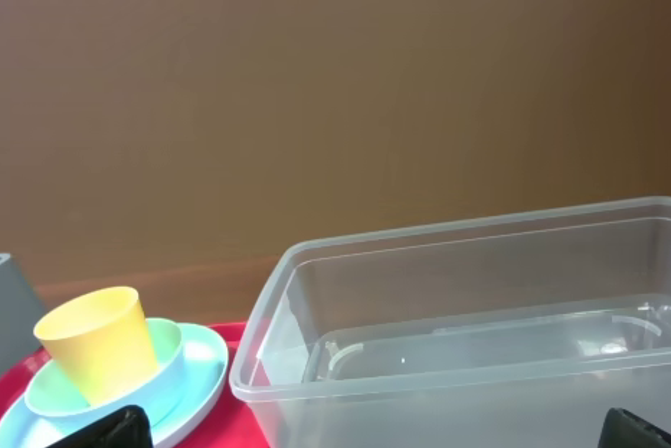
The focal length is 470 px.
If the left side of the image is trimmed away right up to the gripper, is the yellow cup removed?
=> Yes.
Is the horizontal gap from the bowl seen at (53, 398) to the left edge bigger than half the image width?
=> No.
